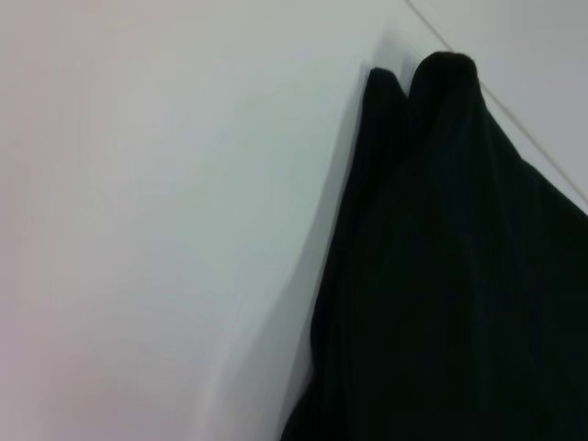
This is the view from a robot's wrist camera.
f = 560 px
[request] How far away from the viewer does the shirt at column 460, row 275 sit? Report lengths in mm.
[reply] 254 millimeters.
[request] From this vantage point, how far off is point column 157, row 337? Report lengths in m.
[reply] 0.174 meters.
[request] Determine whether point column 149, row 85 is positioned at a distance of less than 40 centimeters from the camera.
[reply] Yes.
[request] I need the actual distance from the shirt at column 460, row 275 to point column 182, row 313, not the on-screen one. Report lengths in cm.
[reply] 13.4 centimeters.
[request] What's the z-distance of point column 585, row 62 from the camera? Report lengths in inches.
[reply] 19.2 inches.
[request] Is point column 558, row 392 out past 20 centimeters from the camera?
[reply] Yes.
